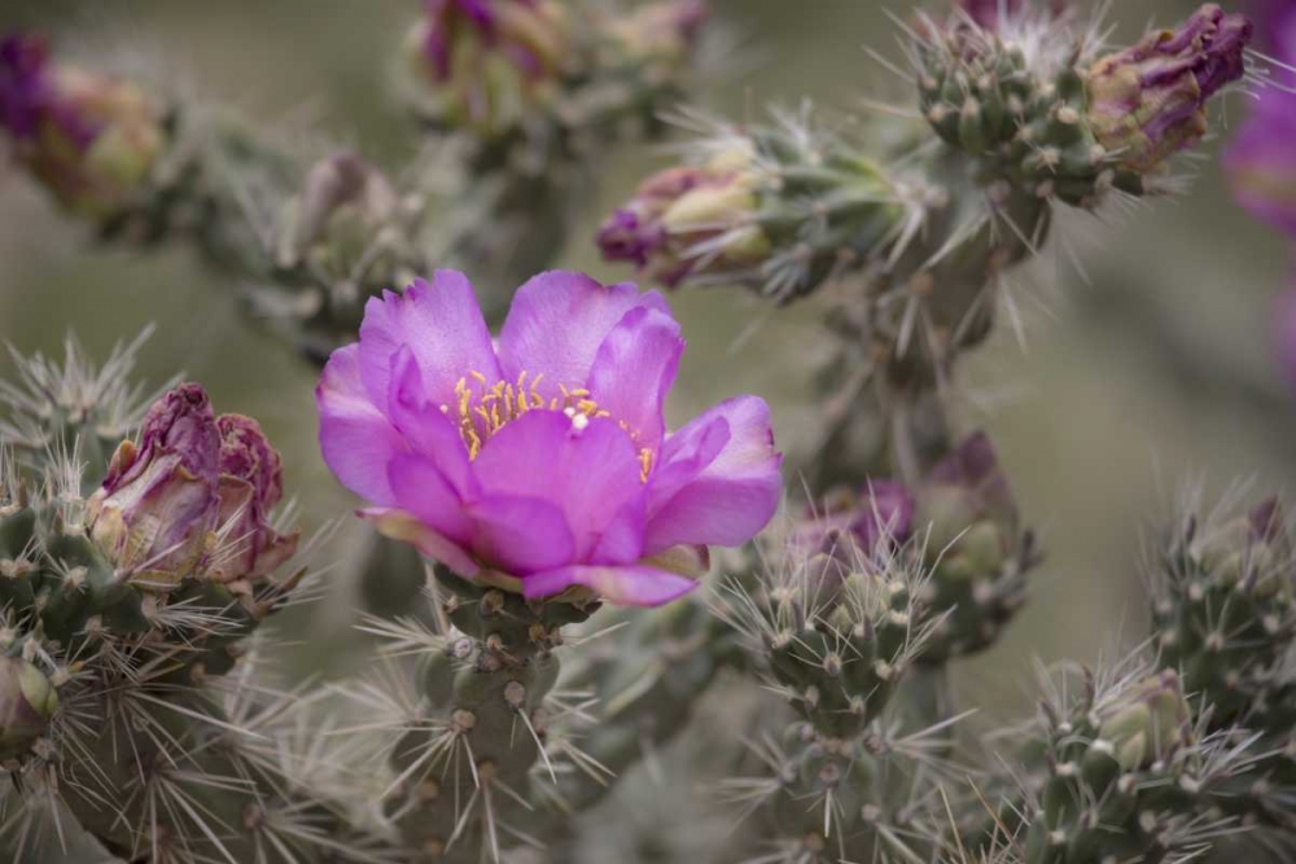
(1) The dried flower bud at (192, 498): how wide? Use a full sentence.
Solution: The dried flower bud at (192, 498) has a width of 2.8 cm.
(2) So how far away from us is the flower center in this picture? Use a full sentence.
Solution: The z-distance from the camera to the flower center is 34.2 cm.
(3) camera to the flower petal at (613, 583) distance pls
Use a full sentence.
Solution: From the viewpoint of this photo, the flower petal at (613, 583) is 31.6 cm away.
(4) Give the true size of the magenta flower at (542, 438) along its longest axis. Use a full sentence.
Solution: The longest side of the magenta flower at (542, 438) is approximately 6.6 cm.
